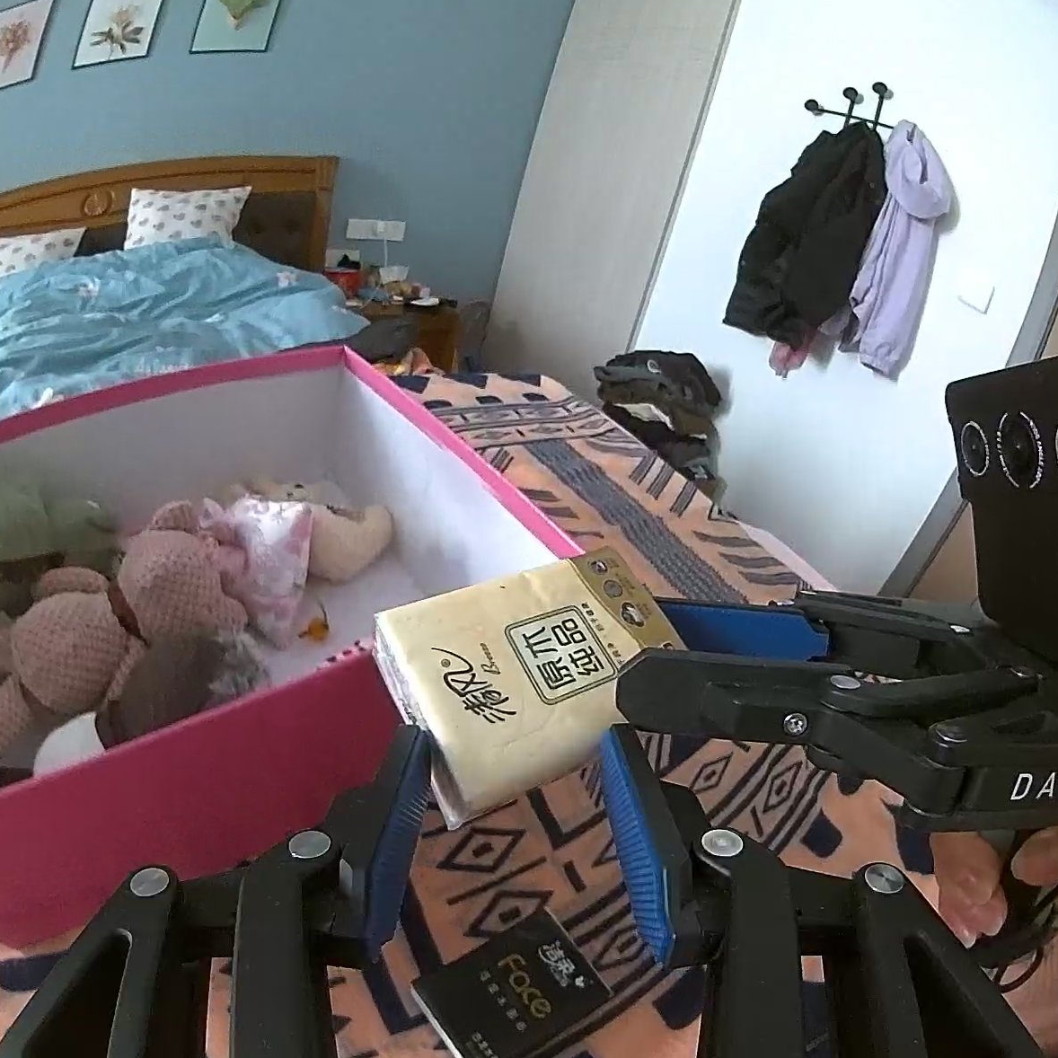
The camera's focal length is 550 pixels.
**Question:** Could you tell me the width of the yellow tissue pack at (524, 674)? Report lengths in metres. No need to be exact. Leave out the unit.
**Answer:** 0.05

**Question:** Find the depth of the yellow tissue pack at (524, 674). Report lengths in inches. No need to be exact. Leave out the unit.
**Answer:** 5

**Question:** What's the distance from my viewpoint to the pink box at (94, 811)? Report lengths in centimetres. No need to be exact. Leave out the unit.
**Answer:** 11

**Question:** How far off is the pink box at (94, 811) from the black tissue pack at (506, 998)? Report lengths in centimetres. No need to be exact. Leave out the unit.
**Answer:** 15

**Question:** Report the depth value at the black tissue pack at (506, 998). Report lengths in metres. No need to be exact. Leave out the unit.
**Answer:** 0.16

